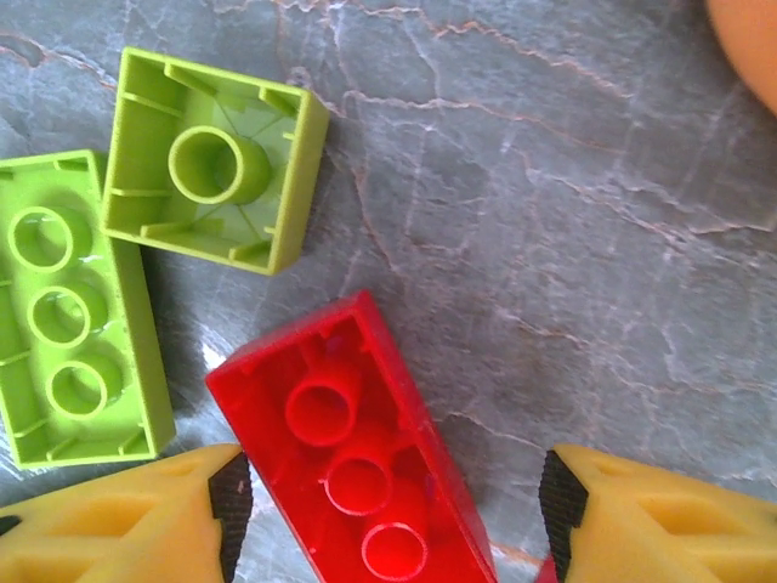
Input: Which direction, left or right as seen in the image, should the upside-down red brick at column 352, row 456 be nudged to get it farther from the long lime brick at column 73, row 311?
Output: right
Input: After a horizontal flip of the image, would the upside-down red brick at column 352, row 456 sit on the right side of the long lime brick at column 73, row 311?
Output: no
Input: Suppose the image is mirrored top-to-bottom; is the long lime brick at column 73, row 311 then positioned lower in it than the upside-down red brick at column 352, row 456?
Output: yes
